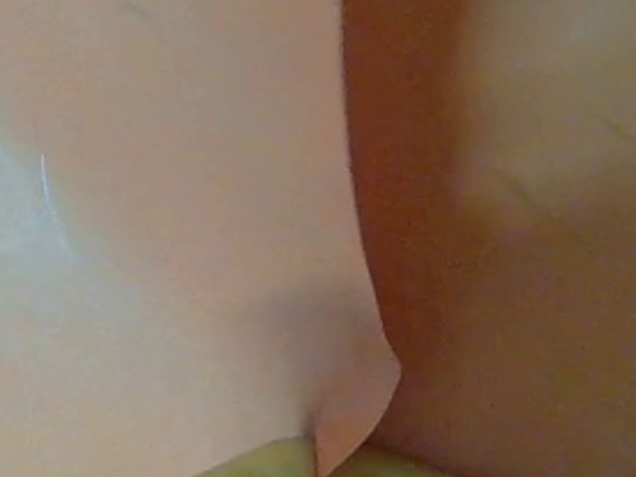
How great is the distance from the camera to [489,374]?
0.087 m

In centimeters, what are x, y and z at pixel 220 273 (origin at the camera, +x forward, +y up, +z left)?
(9.7, -0.4, 1.0)

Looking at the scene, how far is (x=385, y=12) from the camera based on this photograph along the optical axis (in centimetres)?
7.3

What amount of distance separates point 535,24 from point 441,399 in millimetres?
41

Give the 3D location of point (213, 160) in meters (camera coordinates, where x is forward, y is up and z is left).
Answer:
(0.090, 0.008, 0.010)

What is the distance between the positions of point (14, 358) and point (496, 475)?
0.062 m

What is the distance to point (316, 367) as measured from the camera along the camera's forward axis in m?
0.097

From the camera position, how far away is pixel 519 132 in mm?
72

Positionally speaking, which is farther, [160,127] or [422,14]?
[160,127]

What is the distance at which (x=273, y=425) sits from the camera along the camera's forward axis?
104 millimetres

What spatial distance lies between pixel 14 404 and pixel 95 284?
25 mm

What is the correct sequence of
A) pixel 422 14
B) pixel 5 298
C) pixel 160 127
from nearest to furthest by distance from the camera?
pixel 422 14, pixel 160 127, pixel 5 298

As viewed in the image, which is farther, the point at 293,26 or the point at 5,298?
the point at 5,298

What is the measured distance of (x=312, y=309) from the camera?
93 mm

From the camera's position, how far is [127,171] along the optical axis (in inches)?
3.80

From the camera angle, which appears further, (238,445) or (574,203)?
(238,445)

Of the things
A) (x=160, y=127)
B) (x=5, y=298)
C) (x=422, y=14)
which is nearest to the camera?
(x=422, y=14)

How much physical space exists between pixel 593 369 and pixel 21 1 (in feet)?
0.220

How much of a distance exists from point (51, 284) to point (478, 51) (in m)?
0.064

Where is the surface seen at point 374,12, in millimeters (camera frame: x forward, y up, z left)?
(73, 19, -5)

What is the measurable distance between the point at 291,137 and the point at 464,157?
0.017 m

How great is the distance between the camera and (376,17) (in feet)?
0.240

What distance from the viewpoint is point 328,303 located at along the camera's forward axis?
0.092 m
